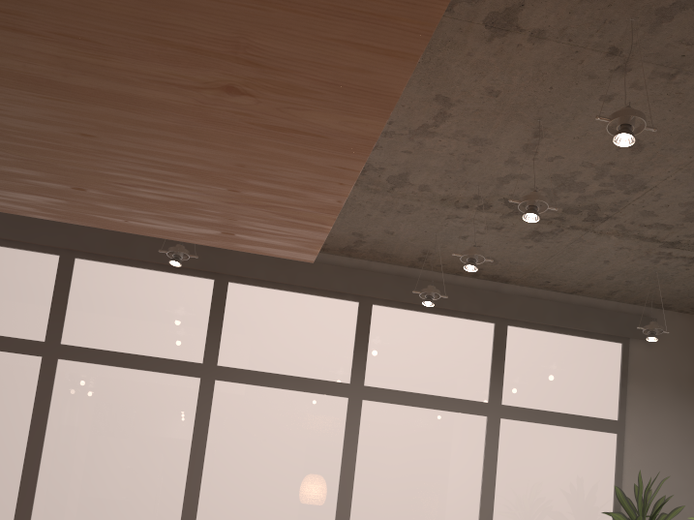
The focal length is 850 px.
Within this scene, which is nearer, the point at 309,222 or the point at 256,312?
the point at 309,222

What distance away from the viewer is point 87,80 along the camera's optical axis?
2383 millimetres

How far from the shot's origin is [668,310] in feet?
21.4

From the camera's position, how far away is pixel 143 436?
18.2ft

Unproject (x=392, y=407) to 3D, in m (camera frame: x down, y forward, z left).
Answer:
(1.03, 5.91, -0.32)

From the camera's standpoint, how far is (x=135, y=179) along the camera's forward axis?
9.93ft

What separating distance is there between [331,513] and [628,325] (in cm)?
265

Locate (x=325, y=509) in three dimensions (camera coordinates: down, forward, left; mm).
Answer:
(1683, 5627, 148)

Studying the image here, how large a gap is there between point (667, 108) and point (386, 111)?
1867mm

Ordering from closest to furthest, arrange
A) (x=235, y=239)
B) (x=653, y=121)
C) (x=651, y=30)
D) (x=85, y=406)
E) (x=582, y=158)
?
1. (x=651, y=30)
2. (x=235, y=239)
3. (x=653, y=121)
4. (x=582, y=158)
5. (x=85, y=406)

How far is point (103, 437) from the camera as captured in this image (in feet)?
18.1

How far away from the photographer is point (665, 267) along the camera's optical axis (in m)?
5.60

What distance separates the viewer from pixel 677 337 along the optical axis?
647 centimetres

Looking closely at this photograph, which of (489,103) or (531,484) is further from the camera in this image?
(531,484)

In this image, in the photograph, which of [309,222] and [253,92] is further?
[309,222]

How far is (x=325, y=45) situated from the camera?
2.08 metres

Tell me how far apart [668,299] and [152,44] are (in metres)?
5.05

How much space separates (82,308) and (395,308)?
2.13m

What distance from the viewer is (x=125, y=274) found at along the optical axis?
583cm

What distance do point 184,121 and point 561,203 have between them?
2.80 meters

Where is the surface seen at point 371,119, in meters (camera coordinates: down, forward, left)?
(-0.38, 2.40, -0.07)

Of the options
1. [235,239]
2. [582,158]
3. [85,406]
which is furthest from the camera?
[85,406]

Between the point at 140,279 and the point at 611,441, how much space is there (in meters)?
3.56
